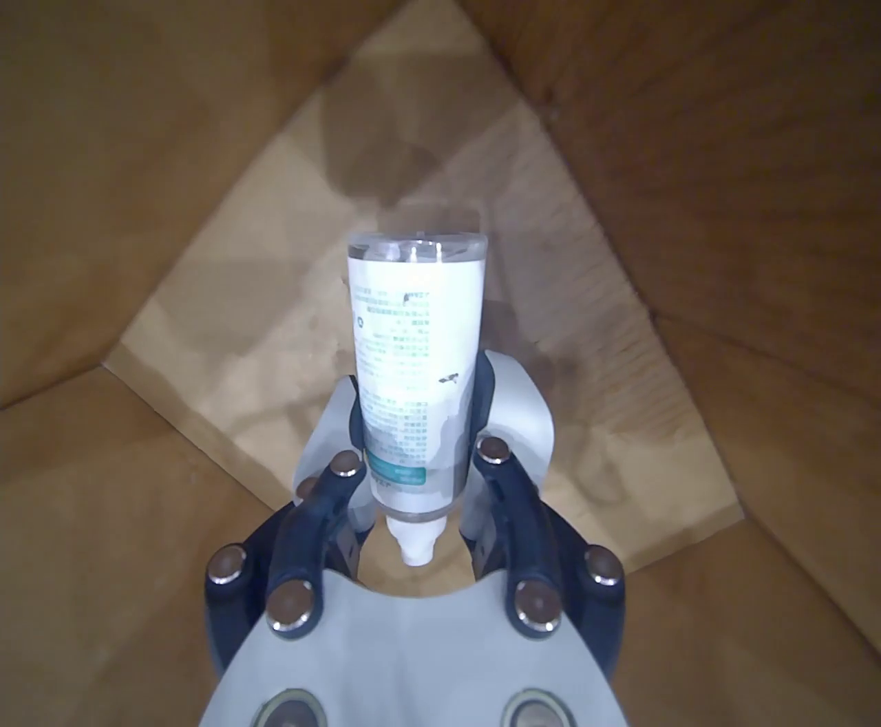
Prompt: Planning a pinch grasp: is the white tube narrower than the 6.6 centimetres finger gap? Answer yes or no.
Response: Yes.

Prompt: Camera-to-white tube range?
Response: 9 centimetres.

